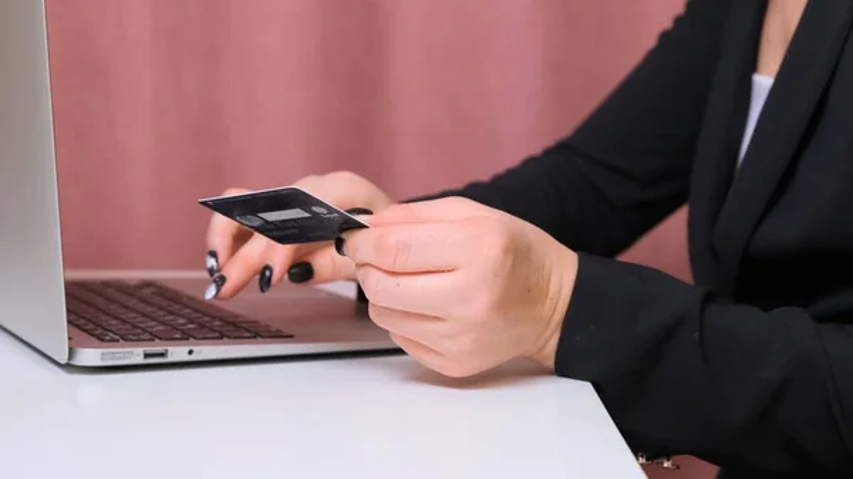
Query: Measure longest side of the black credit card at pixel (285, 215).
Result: Approximately 8.0 centimeters
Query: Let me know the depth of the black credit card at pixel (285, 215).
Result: Approximately 65.5 centimeters
